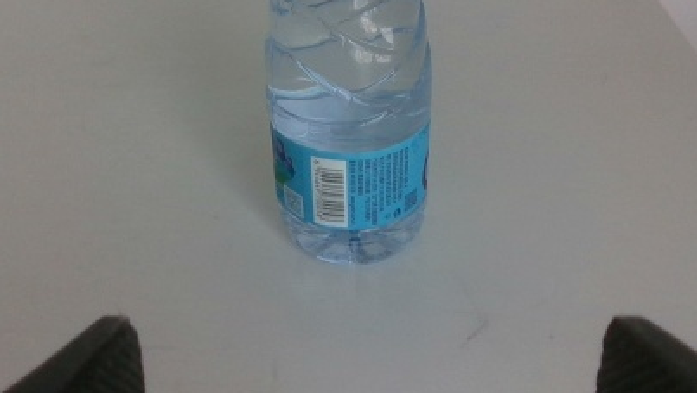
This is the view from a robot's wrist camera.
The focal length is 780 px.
sensor-to-point (97, 94) distance: 45 centimeters
point (23, 324) vs point (644, 71) closest: Point (23, 324)
d(point (194, 309), point (479, 187)): 15 centimeters
point (263, 109) depth estimate: 43 centimeters
